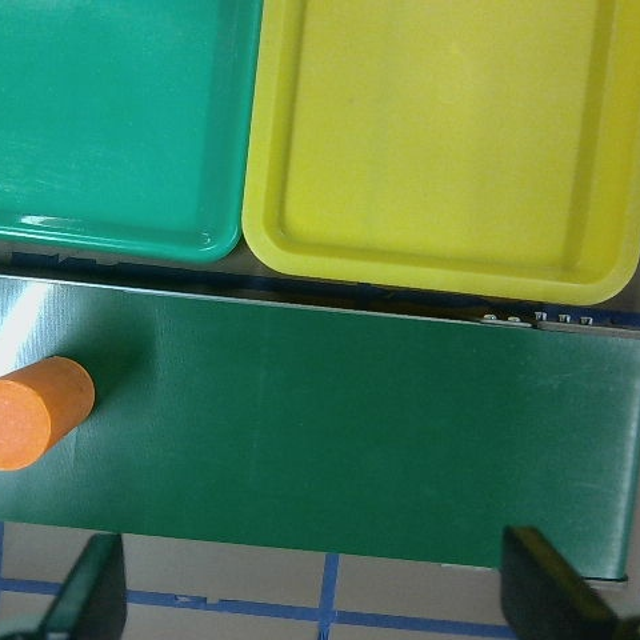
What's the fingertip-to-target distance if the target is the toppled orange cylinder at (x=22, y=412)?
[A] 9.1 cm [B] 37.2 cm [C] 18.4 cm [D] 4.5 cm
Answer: C
